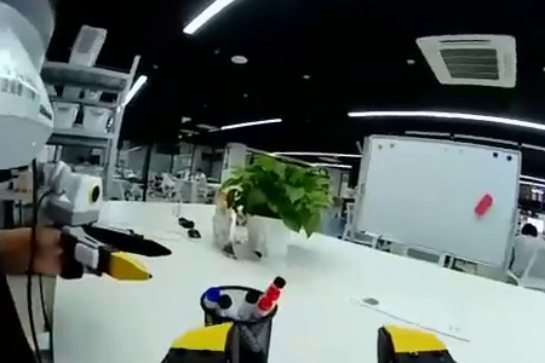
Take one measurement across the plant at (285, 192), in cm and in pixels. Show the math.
Physical span ≈ 33.7 cm
Endpoints: (234, 175), (327, 206)
Apparent span = sqrt((327 - 234)^2 + (206 - 175)^2) = 98 px
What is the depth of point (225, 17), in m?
2.217
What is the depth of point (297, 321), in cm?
44.4
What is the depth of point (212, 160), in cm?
538.8
